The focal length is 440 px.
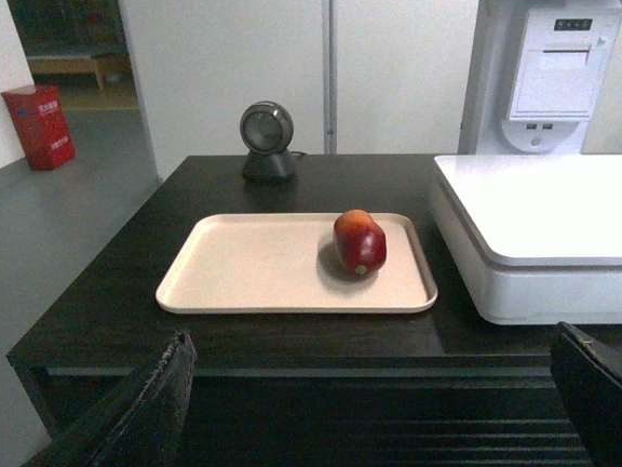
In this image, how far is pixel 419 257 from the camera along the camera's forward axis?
1.722 ft

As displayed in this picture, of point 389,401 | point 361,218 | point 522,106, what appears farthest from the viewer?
point 522,106

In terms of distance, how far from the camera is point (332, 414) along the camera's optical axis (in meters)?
0.412

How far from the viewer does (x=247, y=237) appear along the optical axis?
0.593m

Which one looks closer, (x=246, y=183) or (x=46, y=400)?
(x=46, y=400)

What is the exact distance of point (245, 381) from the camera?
40.4 centimetres

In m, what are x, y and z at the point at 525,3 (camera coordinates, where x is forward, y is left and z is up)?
(0.557, -0.277, 0.297)

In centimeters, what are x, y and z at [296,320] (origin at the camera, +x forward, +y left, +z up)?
(43.7, 1.4, -8.8)

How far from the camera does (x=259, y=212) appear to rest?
2.194 ft

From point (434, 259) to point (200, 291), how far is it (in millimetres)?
280

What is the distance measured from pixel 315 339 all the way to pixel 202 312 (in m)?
0.123

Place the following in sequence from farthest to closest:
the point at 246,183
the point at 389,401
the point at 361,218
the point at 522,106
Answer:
the point at 246,183, the point at 522,106, the point at 361,218, the point at 389,401

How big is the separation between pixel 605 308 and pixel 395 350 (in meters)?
0.194

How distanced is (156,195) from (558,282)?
2.004 feet

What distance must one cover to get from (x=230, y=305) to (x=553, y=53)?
532mm

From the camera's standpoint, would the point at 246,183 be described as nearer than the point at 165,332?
No

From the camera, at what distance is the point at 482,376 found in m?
0.392

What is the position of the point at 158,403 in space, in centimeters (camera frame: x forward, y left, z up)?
(8.2, 2.9, -3.2)

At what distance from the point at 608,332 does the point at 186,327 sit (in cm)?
41.0

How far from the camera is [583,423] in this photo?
0.276ft

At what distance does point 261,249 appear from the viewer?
1.842 feet

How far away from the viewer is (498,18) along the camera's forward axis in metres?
0.597
